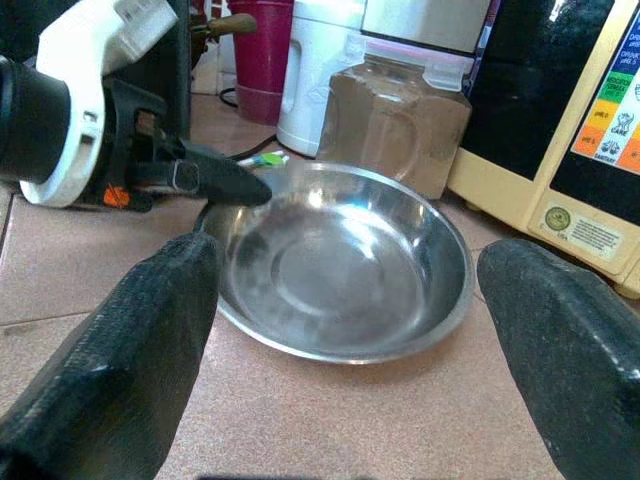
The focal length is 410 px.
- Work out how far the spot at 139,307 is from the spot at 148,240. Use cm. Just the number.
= 23.0
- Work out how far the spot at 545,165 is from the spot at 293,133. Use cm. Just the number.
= 27.3
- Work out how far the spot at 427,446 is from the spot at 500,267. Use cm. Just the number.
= 11.8
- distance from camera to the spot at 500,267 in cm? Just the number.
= 9.1
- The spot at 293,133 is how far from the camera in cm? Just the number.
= 47.9
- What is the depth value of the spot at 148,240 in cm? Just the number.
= 27.6
